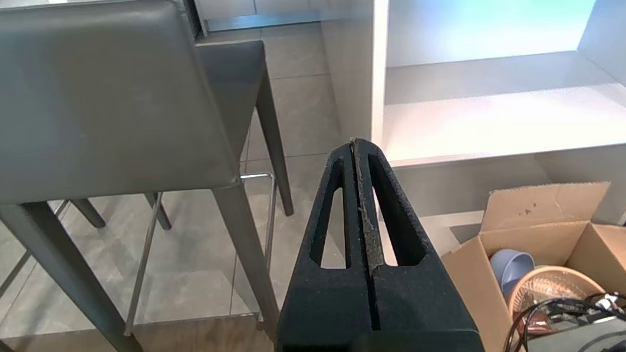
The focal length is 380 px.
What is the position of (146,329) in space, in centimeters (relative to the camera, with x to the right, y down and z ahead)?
(-40.9, 37.7, 94.3)

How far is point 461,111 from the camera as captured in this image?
0.724 m

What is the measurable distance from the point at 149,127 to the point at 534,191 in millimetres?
681

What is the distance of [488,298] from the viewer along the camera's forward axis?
702 mm

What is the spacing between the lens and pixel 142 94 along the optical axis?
42.9cm

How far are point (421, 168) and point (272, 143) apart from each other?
0.440m

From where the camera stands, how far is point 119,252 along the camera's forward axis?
1120mm

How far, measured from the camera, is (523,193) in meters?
0.718

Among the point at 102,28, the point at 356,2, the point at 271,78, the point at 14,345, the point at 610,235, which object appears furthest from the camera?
the point at 271,78

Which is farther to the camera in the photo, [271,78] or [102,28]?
[271,78]

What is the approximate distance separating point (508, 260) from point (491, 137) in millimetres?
282

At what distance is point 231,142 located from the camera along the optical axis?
1.754 ft

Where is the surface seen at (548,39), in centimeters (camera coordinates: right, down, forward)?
(54.2, -31.5, 84.0)

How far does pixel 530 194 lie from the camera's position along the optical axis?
0.719 metres

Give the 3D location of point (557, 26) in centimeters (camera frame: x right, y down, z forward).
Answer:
(55.1, -33.6, 82.1)

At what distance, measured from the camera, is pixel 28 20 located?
37.5cm

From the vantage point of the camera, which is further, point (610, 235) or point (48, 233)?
point (610, 235)

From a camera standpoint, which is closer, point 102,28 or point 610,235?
point 102,28

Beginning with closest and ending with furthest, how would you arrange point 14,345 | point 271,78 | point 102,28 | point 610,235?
point 102,28
point 610,235
point 14,345
point 271,78

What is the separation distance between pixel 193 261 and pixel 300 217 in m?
0.330

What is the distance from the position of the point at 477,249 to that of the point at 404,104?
33.5 centimetres

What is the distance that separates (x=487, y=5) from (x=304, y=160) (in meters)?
0.754

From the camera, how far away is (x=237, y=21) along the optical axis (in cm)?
216.7
